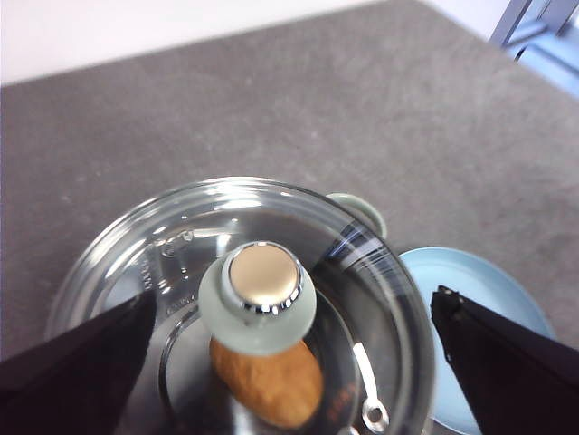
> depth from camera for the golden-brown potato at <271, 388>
28.1 cm
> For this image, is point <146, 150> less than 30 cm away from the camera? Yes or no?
No
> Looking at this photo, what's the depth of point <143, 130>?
55.0 cm
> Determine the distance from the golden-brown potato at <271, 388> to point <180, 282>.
11.2 cm
